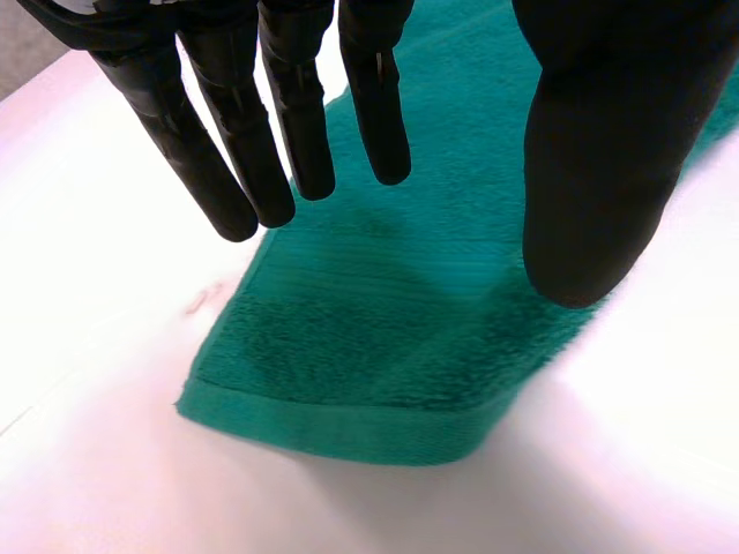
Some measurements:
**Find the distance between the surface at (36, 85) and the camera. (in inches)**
about 22.2 inches

